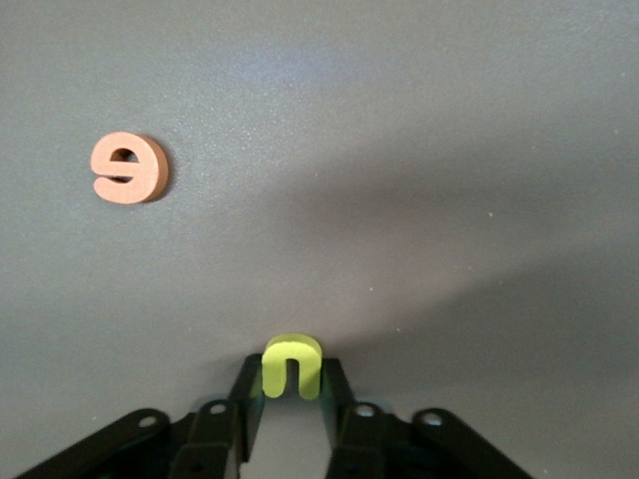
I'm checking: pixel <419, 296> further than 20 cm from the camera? no
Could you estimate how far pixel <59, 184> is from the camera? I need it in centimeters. 15
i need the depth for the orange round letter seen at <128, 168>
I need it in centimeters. 14
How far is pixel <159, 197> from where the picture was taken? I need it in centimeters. 15
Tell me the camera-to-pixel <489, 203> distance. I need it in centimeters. 14
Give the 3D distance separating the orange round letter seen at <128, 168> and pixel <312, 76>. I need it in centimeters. 7
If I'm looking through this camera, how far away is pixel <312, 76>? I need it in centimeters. 14
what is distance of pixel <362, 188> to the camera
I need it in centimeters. 14
